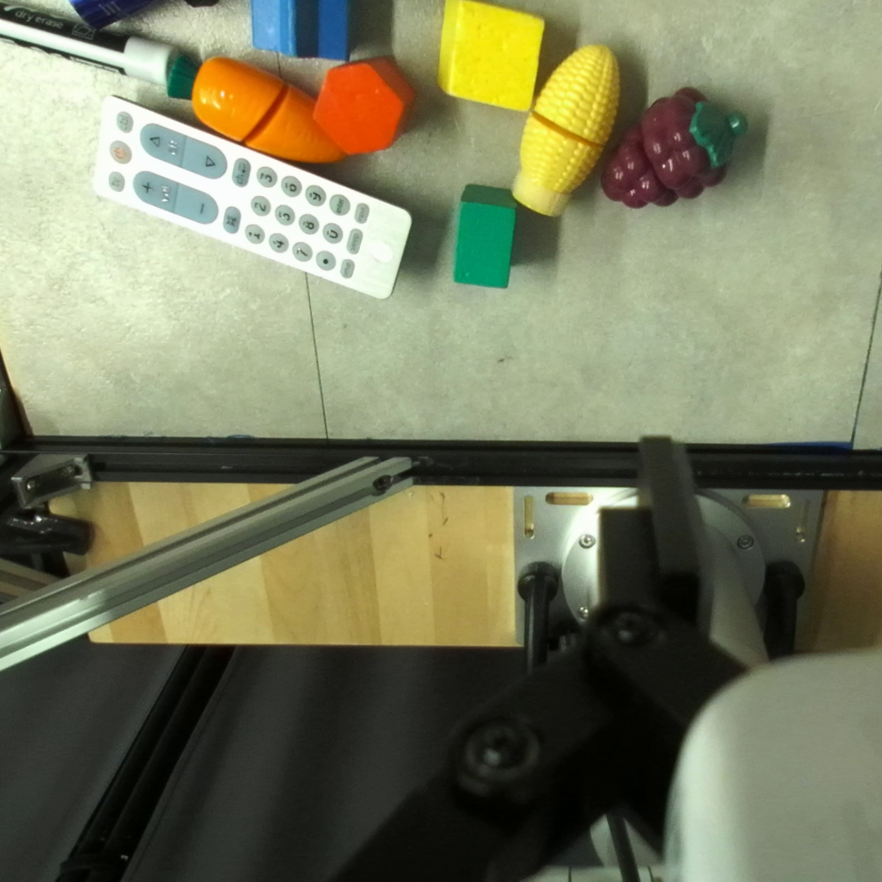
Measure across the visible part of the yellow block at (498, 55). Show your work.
Actual size ~ 4.5 cm
Edge pixels: (440, 47), (537, 61)
Size in the image = sqrt((537 - 440)**2 + (61 - 47)**2) = 98 px
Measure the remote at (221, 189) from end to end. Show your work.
Actual size ~ 14.9 cm
Edge pixels: (100, 143), (400, 258)
Size in the image = sqrt((400 - 100)**2 + (258 - 143)**2) = 321 px
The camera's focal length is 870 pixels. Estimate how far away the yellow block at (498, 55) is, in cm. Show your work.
Depth = focal length * actual size / size in the image = 870 * 4.5 / 98 = 39.9 cm
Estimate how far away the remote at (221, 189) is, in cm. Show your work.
Depth = focal length * actual size / size in the image = 870 * 14.9 / 321 = 40.4 cm
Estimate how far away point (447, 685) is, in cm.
114.0
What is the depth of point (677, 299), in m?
0.470
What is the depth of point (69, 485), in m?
0.491
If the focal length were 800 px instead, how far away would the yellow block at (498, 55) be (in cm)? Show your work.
Depth = focal length * actual size / size in the image = 800 * 4.5 / 98 = 36.7 cm
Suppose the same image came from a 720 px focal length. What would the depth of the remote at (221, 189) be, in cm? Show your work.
Depth = focal length * actual size / size in the image = 720 * 14.9 / 321 = 33.4 cm
